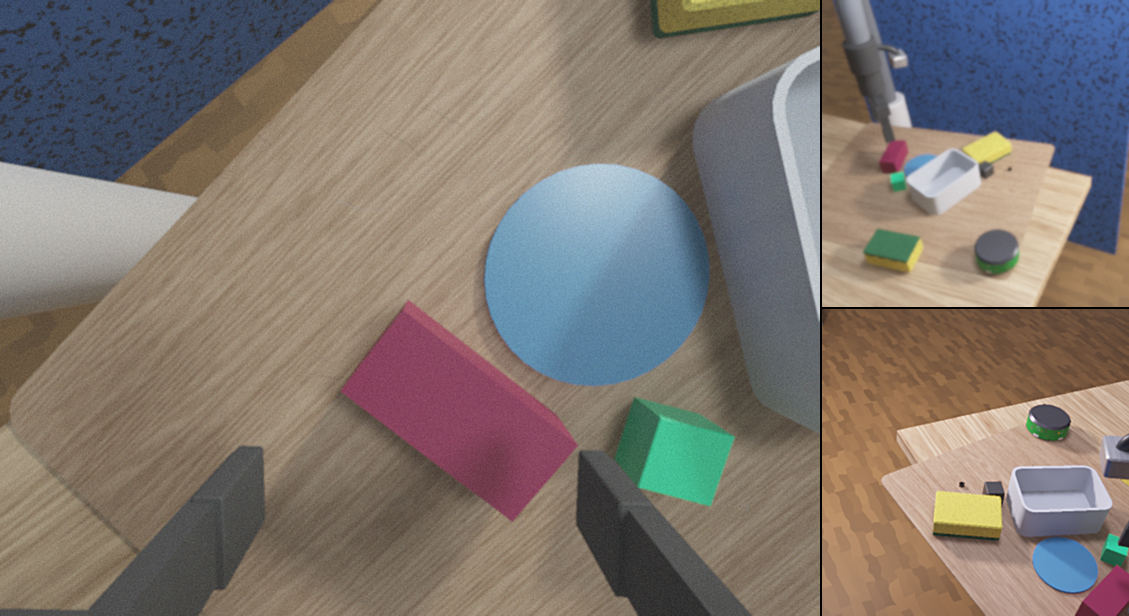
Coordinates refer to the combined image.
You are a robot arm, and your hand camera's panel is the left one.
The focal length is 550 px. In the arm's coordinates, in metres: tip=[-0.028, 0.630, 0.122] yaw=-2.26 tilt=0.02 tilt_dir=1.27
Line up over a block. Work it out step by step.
Block: pixel (460, 411)
Where the gripper would land: (423, 424)
Gap right in the picture ≈ 0.014 m
Gap up in the picture ≈ 0.005 m
Picture right, in the arm's axes = (cos(yaw), sin(yaw)) = (cos(-2.26), sin(-2.26)) = (-0.636, -0.772)
Picture up, in the arm's axes = (-sin(yaw), cos(yaw)) = (0.772, -0.636)
Move = gap right × picture right + gap up × picture up = 0.014 × (-0.636, -0.772) + 0.005 × (0.772, -0.636) = (-0.005, -0.014) m
Goal = tip + move = (-0.028, 0.630) + (-0.005, -0.014) = (-0.033, 0.616) m
Length of the move = √((-0.005)² + (-0.014)²) = 0.015 m
Lined up before moving (within 0.02 m)? 0.015 < 0.02, so yes
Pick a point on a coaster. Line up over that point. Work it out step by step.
Coaster: pixel (597, 275)
Where the gripper would land: (423, 424)
Gap right in the picture ≈ 0.074 m
Gap up in the picture ≈ 0.055 m
Picture right, in the arm's axes = (cos(yaw), sin(yaw)) = (cos(-2.26), sin(-2.26)) = (-0.636, -0.772)
Picture up, in the arm's axes = (-sin(yaw), cos(yaw)) = (0.772, -0.636)
Move = gap right × picture right + gap up × picture up = 0.074 × (-0.636, -0.772) + 0.055 × (0.772, -0.636) = (-0.005, -0.092) m
Goal = tip + move = (-0.028, 0.630) + (-0.005, -0.092) = (-0.033, 0.538) m
Length of the move = √((-0.005)² + (-0.092)²) = 0.092 m
Lined up before moving (within 0.02 m)? 0.092 ≥ 0.02, so no
